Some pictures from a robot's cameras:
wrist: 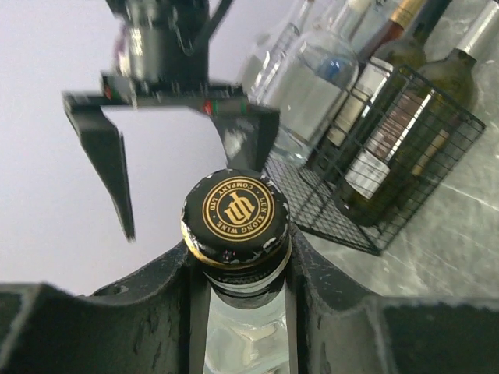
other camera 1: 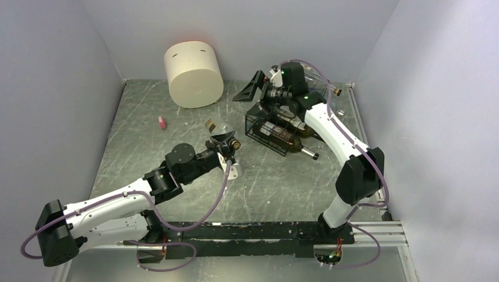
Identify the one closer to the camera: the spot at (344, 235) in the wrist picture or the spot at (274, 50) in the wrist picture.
The spot at (344, 235) in the wrist picture is nearer the lens.
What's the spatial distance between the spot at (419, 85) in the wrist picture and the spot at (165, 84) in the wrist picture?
It's about 28.4cm.
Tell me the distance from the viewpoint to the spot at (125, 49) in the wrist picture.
I'd say 23.3cm.
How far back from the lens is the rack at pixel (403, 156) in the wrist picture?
Estimated at 37.6cm.
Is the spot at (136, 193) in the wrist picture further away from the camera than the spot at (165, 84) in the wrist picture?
yes
